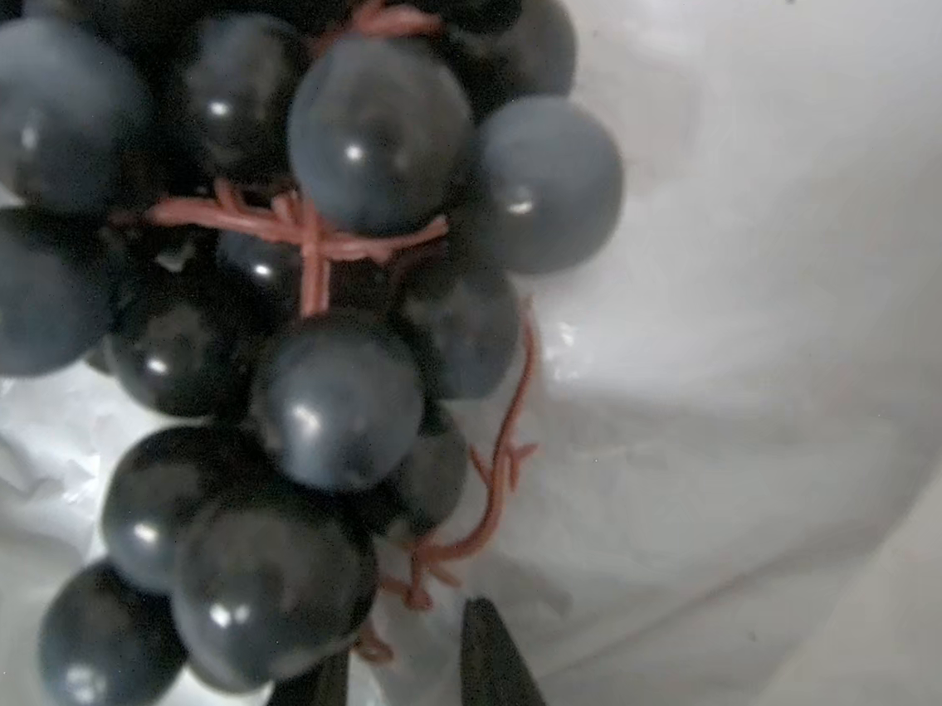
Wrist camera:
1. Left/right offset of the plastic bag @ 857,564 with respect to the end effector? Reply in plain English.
The TCP must translate sideways to align with the plastic bag @ 857,564, by 7.2 centimeters to the right.
